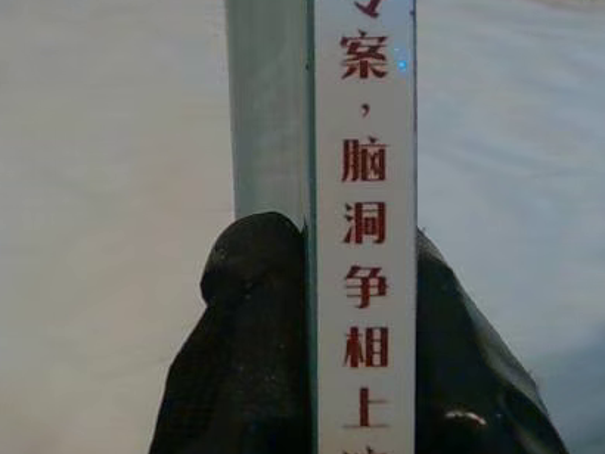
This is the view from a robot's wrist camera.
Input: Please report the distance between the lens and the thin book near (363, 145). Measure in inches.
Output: 2.5 in, roughly.
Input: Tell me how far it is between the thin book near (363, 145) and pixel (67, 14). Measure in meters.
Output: They're about 0.583 m apart.
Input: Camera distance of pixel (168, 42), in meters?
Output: Its depth is about 0.507 m.
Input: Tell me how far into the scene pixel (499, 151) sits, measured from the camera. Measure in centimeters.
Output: It's 38.8 cm away.
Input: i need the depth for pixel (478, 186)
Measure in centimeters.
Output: The camera is 36.7 cm from pixel (478, 186).
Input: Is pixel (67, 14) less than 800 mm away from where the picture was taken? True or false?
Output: True.
